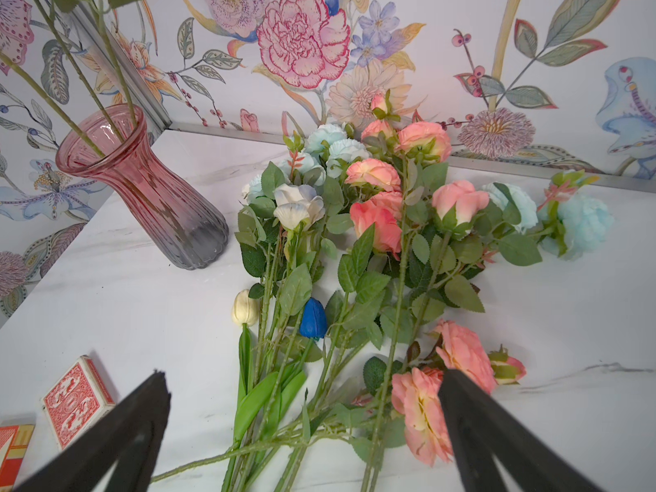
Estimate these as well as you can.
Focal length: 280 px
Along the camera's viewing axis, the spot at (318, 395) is 12.1in out.
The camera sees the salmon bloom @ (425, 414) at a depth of 9.9in.
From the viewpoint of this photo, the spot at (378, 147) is 15.8in away.
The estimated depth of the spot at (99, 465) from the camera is 2.4in.
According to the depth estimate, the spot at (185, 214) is 14.0in from the camera.
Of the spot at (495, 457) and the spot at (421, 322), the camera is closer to the spot at (495, 457).
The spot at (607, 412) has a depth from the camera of 11.1in.
